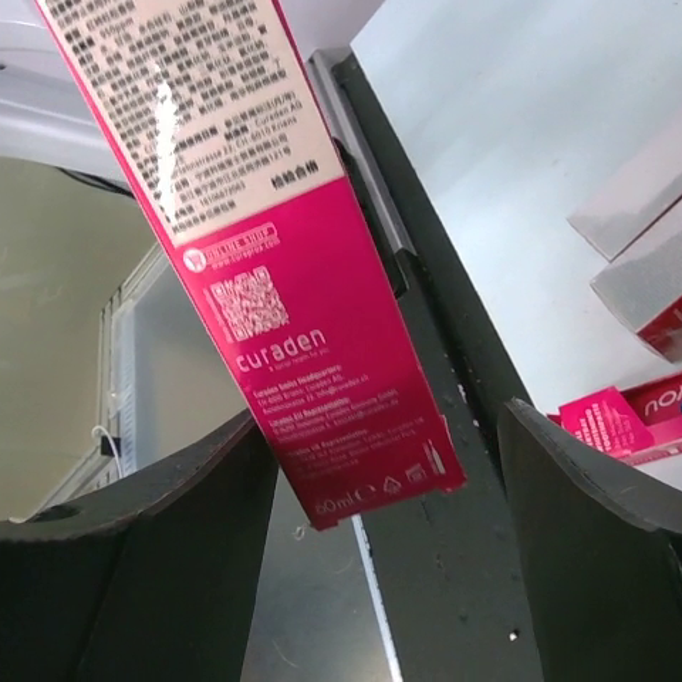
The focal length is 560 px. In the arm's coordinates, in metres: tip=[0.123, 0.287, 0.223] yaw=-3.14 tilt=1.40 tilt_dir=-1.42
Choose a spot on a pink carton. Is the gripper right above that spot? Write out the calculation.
Pink carton: pixel (196, 91)
Spot straight below the gripper: (653, 506)
Gap right in the image ≈ 0.030 m, after correcting for the viewing angle (in raw pixels, the point is left of the landing spot)
Gap up in the image ≈ 0.026 m
Image right, in the arm's axes = (cos(yaw), sin(yaw)) = (cos(-3.14), sin(-3.14)) = (-1.000, -0.002)
Image up, in the arm's axes = (-sin(yaw), cos(yaw)) = (0.002, -1.000)
Move = gap right × image right + gap up × image up = 0.030 × (-1.000, -0.002) + 0.026 × (0.002, -1.000) = (-0.030, -0.026) m
New position = tip + move = (0.123, 0.287) + (-0.030, -0.026) = (0.093, 0.261) m
Length of the move = √((-0.030)² + (-0.026)²) = 0.040 m
Lined up (within 0.02 m)? 0.040 ≥ 0.02, so no
